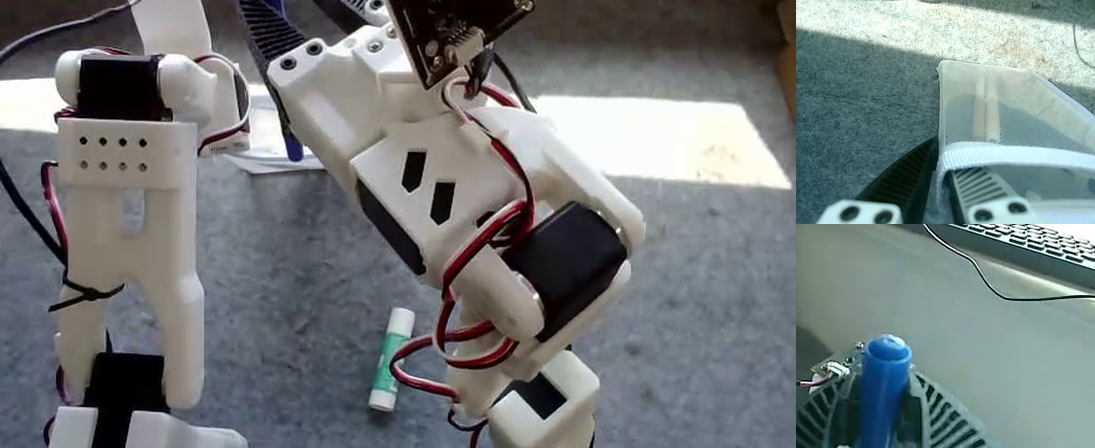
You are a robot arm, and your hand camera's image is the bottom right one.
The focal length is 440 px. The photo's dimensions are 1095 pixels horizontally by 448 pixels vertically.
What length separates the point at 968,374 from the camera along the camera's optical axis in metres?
0.58

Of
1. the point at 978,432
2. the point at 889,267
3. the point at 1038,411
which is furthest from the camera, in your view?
the point at 889,267

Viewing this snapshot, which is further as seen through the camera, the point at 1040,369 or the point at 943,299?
the point at 943,299

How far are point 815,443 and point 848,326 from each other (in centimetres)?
62.3

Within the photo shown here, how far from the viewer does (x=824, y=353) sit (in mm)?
760

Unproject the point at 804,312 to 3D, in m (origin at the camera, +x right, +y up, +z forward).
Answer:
(-0.251, 0.041, 0.771)

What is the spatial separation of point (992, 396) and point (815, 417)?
47.7cm

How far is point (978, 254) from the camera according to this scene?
47.7 centimetres

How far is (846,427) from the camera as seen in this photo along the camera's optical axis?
0.12m

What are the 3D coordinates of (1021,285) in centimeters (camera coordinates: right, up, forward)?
(7.6, 5.1, 45.3)

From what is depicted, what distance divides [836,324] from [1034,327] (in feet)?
1.17

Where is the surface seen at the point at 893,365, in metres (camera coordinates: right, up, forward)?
(-0.014, -0.008, 0.115)

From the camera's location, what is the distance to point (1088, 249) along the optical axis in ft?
1.55

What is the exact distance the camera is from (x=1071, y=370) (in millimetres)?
489

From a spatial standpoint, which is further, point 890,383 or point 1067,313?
point 1067,313

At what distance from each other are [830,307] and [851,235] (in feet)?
0.48

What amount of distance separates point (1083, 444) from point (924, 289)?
10.14 inches

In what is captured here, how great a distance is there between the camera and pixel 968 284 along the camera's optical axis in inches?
20.77

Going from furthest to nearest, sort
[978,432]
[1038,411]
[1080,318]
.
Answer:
1. [1038,411]
2. [1080,318]
3. [978,432]

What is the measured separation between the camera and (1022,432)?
56.2 cm

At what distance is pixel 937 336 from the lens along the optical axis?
1.940 feet

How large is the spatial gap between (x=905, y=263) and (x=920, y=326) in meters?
0.09
